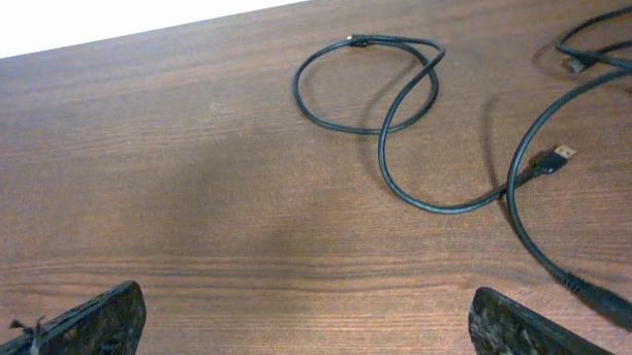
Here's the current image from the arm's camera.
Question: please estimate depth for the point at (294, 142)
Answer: 345 millimetres

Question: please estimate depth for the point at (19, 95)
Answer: 497 millimetres

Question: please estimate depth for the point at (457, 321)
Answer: 230 millimetres

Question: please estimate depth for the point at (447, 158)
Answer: 303 millimetres

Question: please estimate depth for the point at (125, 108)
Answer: 429 millimetres

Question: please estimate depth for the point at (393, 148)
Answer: 320 millimetres

